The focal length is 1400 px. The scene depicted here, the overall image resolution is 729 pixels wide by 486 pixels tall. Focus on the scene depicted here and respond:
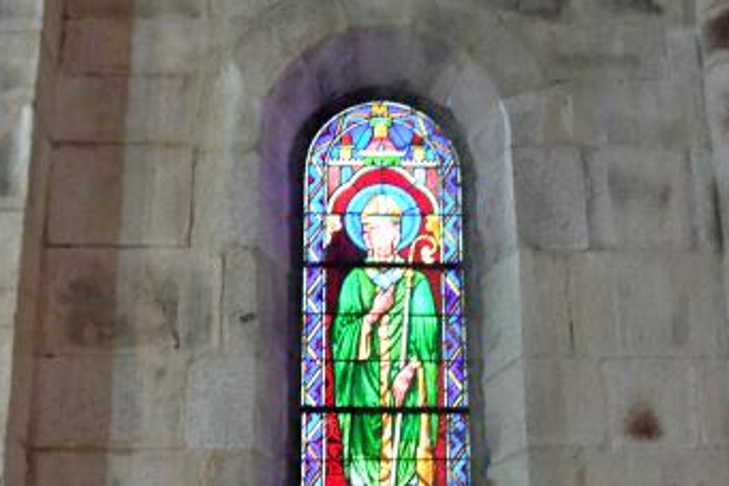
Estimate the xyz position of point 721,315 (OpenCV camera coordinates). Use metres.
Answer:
(1.33, 0.27, 5.19)

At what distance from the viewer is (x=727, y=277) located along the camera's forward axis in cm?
512

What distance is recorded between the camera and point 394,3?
566 cm

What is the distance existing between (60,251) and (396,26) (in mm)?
1594

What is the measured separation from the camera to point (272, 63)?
18.2 ft

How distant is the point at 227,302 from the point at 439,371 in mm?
907

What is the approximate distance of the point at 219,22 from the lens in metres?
5.64

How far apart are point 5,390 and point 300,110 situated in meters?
1.72

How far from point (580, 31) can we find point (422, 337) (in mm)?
1379

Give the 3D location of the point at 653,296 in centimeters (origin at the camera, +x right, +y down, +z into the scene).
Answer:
(108, 20, 521)

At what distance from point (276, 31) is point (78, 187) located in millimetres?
1007

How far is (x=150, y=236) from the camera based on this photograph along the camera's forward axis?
526 cm

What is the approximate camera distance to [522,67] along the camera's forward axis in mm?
5583

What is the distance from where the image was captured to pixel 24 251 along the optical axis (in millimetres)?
5003

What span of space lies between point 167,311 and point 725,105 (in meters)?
2.22

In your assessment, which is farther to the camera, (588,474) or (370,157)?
(370,157)

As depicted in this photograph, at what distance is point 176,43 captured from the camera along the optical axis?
5603mm

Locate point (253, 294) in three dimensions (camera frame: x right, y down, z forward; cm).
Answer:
(-41, 19, 516)

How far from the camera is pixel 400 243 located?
568cm
